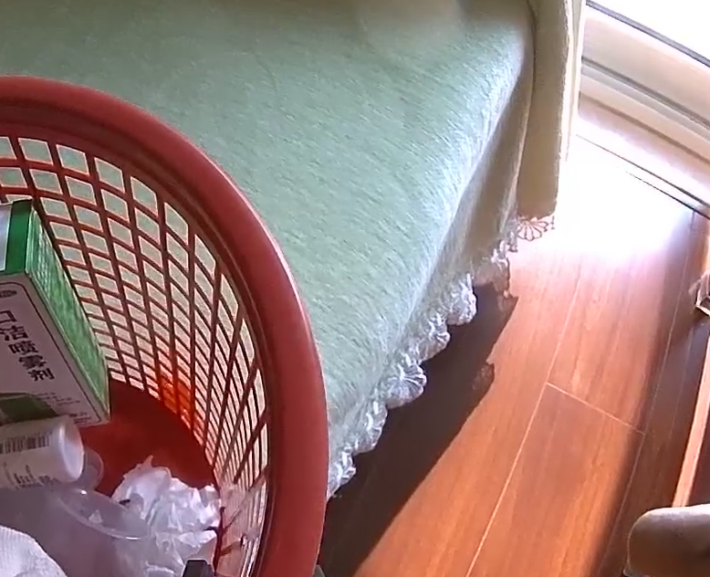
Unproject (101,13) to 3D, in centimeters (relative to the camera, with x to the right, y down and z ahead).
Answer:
(-15.5, -18.4, 41.2)

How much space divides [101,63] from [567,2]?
355mm

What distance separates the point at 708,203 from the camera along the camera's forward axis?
1040 mm

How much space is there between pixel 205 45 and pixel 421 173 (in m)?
0.150

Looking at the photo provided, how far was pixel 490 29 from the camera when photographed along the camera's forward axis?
1.590 feet

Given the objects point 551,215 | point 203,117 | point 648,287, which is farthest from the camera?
point 648,287

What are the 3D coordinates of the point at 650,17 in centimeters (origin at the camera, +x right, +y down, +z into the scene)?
(48.1, -45.2, 100.9)

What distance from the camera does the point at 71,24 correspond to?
40.5 cm

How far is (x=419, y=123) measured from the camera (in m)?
0.424

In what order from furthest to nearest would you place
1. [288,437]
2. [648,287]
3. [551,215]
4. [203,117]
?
[648,287]
[551,215]
[203,117]
[288,437]

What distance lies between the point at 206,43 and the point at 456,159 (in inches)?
6.61

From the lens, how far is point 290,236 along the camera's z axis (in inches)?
14.59

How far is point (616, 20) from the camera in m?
1.017

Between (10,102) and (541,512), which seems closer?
(10,102)

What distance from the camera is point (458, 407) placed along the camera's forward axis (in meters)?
0.820

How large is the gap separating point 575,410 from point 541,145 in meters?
0.376

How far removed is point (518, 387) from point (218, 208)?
0.757 m

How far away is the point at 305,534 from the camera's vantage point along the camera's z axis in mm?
104

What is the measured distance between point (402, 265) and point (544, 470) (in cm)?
50.8

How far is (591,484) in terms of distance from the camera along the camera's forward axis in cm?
81.1

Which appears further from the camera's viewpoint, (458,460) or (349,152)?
(458,460)

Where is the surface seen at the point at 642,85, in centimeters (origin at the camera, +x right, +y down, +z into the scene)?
(48.8, -35.7, 108.9)

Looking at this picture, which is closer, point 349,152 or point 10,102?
point 10,102
